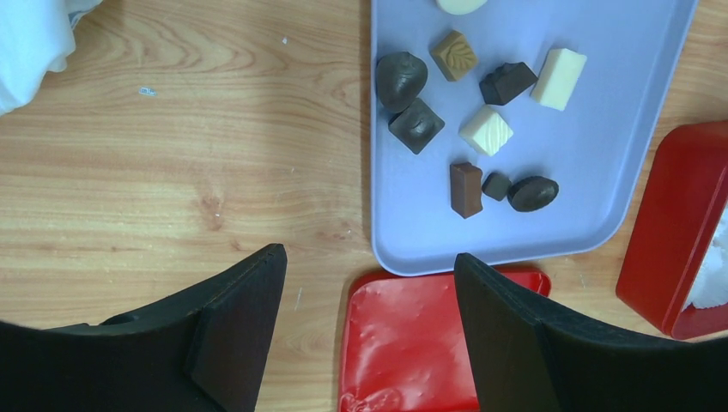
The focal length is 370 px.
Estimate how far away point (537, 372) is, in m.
0.074
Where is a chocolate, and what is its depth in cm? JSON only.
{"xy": [466, 175], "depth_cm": 25.3}
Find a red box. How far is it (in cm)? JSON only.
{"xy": [686, 192], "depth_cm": 29.0}
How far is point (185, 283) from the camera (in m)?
0.264
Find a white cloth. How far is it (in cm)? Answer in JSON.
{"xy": [39, 21], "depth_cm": 14.4}
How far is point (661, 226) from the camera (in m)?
0.315
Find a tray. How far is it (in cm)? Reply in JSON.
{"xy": [582, 145], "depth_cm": 28.6}
